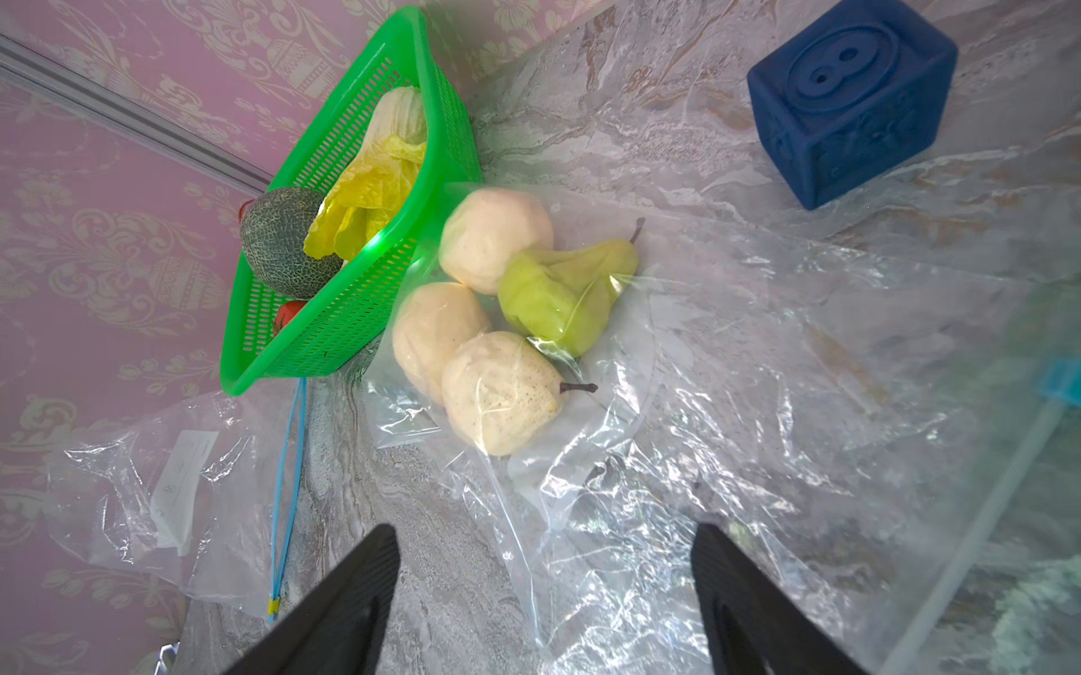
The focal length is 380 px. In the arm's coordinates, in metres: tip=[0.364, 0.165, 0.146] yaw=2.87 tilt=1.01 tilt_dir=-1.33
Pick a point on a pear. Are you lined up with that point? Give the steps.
Pear: at (441, 319)
Spot straight below the gripper: (704, 518)
Error right in the picture ≈ -0.137 m
Error up in the picture ≈ 0.113 m
Picture right, in the arm's axes = (cos(yaw), sin(yaw)) = (cos(2.87), sin(2.87)) = (-0.963, 0.268)
Picture up, in the arm's axes = (-sin(yaw), cos(yaw)) = (-0.268, -0.963)
Move = error right · picture right + error up · picture up = -0.137 · (-0.963, 0.268) + 0.113 · (-0.268, -0.963) = (0.102, -0.146) m
New position = tip + move = (0.364, 0.165) + (0.102, -0.146) = (0.466, 0.019) m
Distance to move = √(0.102² + (-0.146)²) = 0.178 m
Lined up (within 0.02 m)? 0.178 ≥ 0.02, so no
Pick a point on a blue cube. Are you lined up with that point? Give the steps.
Blue cube: at (850, 90)
Spot straight below the gripper: (704, 518)
Error right in the picture ≈ 0.096 m
Error up in the picture ≈ 0.156 m
Picture right, in the arm's axes = (cos(yaw), sin(yaw)) = (cos(2.87), sin(2.87)) = (-0.963, 0.268)
Picture up, in the arm's axes = (-sin(yaw), cos(yaw)) = (-0.268, -0.963)
Move = error right · picture right + error up · picture up = 0.096 · (-0.963, 0.268) + 0.156 · (-0.268, -0.963) = (-0.134, -0.124) m
New position = tip + move = (0.364, 0.165) + (-0.134, -0.124) = (0.230, 0.041) m
Distance to move = √((-0.134)² + (-0.124)²) = 0.183 m
Lined up (within 0.02 m)? 0.183 ≥ 0.02, so no
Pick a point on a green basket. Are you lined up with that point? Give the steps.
Green basket: at (343, 317)
Spot straight below the gripper: (704, 518)
Error right in the picture ≈ -0.284 m
Error up in the picture ≈ 0.151 m
Picture right, in the arm's axes = (cos(yaw), sin(yaw)) = (cos(2.87), sin(2.87)) = (-0.963, 0.268)
Picture up, in the arm's axes = (-sin(yaw), cos(yaw)) = (-0.268, -0.963)
Move = error right · picture right + error up · picture up = -0.284 · (-0.963, 0.268) + 0.151 · (-0.268, -0.963) = (0.233, -0.222) m
New position = tip + move = (0.364, 0.165) + (0.233, -0.222) = (0.597, -0.057) m
Distance to move = √(0.233² + (-0.222)²) = 0.322 m
Lined up (within 0.02 m)? 0.322 ≥ 0.02, so no
